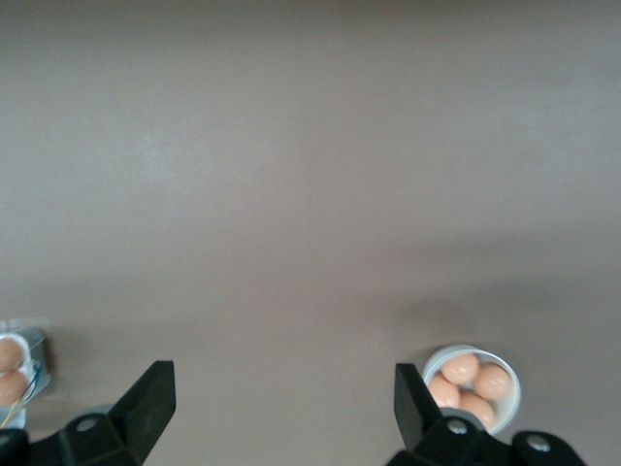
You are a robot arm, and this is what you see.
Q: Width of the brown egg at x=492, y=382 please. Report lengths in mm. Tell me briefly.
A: The brown egg at x=492, y=382 is roughly 40 mm across.
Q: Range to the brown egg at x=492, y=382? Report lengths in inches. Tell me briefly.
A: In camera coordinates, the brown egg at x=492, y=382 has a depth of 18.3 in.
